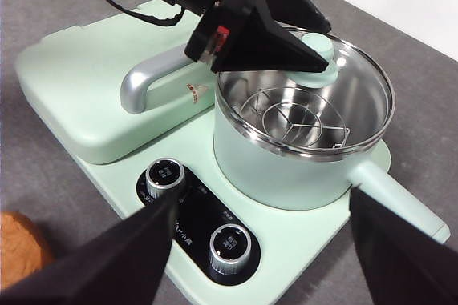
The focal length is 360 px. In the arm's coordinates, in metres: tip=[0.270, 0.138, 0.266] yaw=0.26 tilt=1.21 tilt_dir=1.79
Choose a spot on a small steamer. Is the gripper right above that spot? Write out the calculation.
Small steamer: at (296, 164)
Where the gripper would land: below the image
Offset right in the image ≈ 0.038 m
Offset up in the image ≈ 0.111 m
Image right, in the arm's axes = (cos(yaw), sin(yaw)) = (cos(0.26), sin(0.26)) = (0.966, 0.257)
Image up, in the arm's axes = (-sin(yaw), cos(yaw)) = (-0.257, 0.966)
Move = offset right * image right + offset up * image up = 0.038 * (0.966, 0.257) + 0.111 * (-0.257, 0.966) = (0.008, 0.117) m
Target = tip + move = (0.270, 0.138) + (0.008, 0.117) = (0.278, 0.255) m
Length of the move = sqrt(0.008^2 + 0.117^2) = 0.117 m
Lined up (within 0.02 m)? 0.117 >= 0.02, so no
